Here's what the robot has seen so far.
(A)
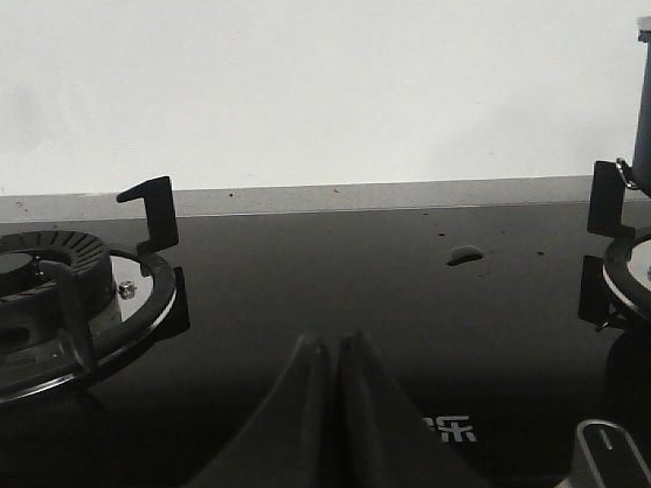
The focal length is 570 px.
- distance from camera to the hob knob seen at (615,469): 6.3 inches
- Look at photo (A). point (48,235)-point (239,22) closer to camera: point (48,235)
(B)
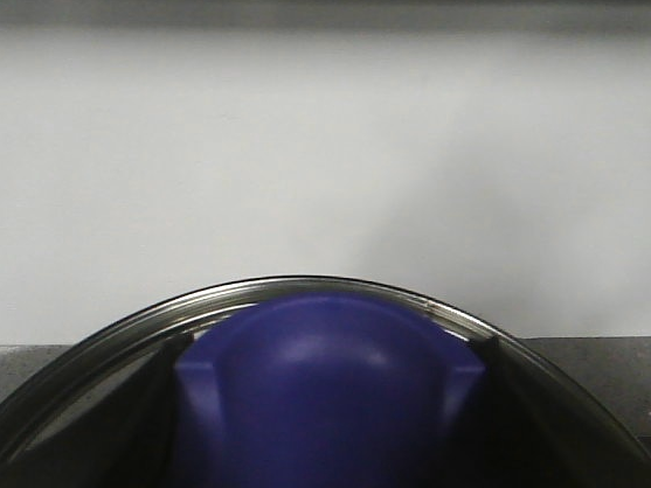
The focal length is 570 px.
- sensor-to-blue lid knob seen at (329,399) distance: 4.3 inches
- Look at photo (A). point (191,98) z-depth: 21.4 inches
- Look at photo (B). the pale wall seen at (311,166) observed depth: 15.6 inches
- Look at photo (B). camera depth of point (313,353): 4.4 inches
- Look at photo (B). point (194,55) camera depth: 13.8 inches
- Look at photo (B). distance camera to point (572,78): 14.3 inches
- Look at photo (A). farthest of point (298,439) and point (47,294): point (47,294)
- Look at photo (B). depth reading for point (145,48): 13.7 inches
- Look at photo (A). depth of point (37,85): 21.4 inches
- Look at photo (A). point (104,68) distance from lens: 21.0 inches
